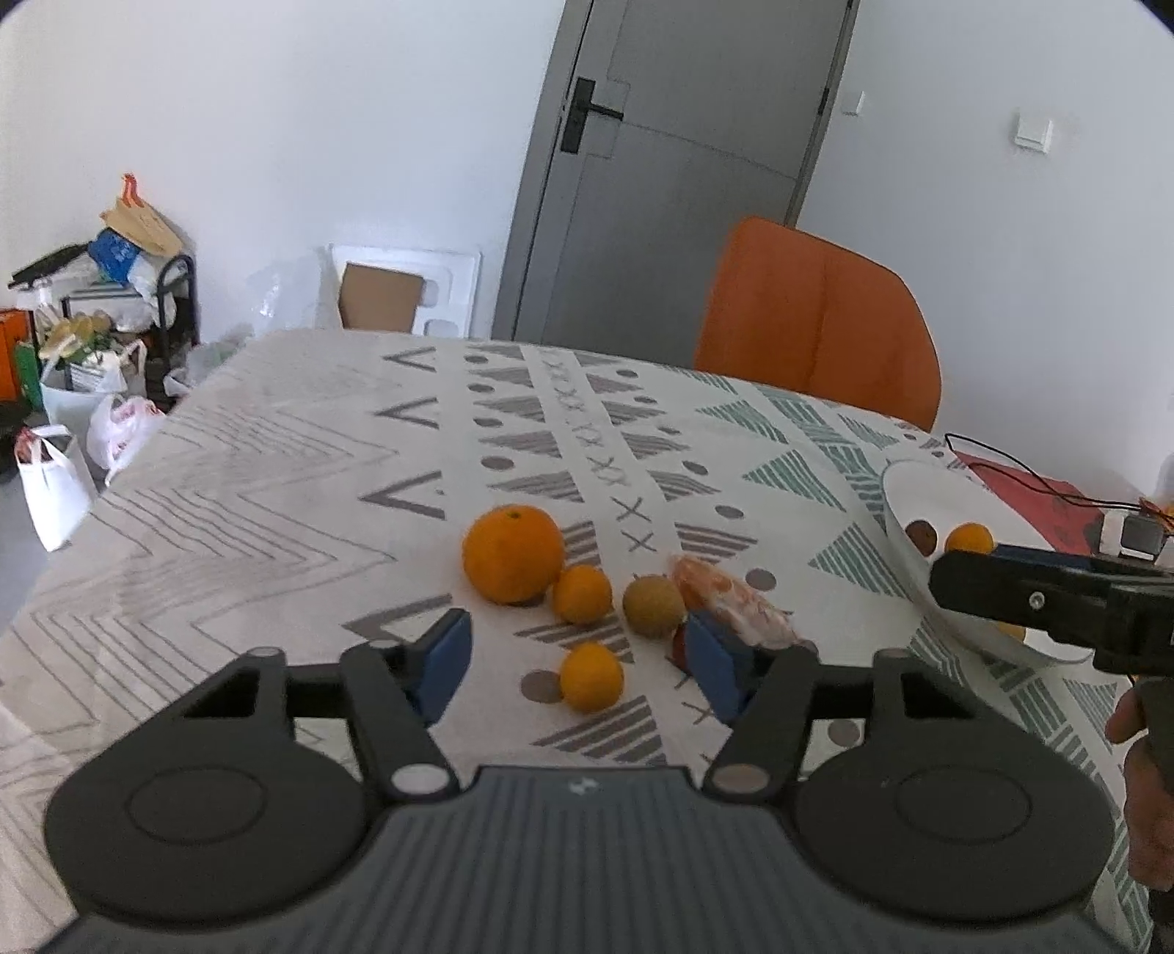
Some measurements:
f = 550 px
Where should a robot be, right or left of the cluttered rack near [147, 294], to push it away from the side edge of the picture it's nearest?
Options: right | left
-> left
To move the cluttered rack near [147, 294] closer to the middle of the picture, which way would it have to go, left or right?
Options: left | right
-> right
